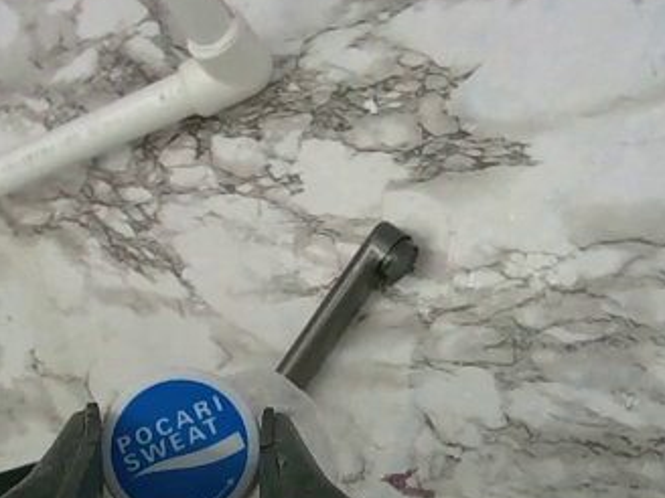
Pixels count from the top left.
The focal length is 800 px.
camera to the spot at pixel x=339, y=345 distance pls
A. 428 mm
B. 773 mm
A.
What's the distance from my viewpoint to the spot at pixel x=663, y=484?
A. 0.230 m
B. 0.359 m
B.
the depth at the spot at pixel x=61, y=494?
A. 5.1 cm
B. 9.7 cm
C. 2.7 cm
B.
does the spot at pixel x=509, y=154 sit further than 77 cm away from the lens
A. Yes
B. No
B.
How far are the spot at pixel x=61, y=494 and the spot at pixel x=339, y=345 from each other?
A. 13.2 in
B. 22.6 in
A.
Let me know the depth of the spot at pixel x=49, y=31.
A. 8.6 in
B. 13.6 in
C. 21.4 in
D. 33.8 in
C.
